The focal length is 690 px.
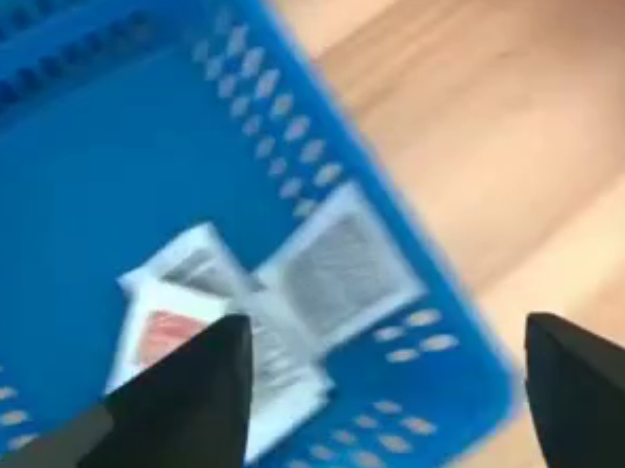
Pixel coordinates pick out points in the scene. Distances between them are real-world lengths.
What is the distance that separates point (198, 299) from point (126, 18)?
81mm

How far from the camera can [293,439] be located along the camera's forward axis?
190mm

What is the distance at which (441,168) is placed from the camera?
21.6 centimetres

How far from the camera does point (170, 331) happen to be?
0.185 m

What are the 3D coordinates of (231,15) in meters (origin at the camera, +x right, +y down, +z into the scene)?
(-0.020, -0.053, 0.168)

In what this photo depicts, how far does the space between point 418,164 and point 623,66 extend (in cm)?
8.3

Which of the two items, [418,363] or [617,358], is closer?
[617,358]

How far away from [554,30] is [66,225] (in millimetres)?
169

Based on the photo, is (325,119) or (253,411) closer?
(325,119)

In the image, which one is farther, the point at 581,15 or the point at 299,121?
the point at 581,15

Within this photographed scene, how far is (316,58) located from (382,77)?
2.2 cm

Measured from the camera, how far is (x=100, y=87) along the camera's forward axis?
0.667ft

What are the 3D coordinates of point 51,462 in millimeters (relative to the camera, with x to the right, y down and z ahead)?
(-23, 20, 61)

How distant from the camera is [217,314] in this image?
188 millimetres

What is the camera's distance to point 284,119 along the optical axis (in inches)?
6.85

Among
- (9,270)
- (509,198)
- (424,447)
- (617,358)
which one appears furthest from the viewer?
(509,198)

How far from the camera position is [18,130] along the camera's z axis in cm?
19.8

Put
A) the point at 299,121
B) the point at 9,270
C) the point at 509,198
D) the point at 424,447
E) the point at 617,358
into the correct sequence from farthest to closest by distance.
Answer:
1. the point at 509,198
2. the point at 9,270
3. the point at 299,121
4. the point at 424,447
5. the point at 617,358

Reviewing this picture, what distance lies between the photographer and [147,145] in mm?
202

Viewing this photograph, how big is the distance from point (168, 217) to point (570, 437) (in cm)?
13.8

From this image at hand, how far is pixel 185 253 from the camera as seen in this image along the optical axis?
0.192m

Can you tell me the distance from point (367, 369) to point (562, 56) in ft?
0.413

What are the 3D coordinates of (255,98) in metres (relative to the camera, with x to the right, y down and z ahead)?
(-0.015, -0.036, 0.183)
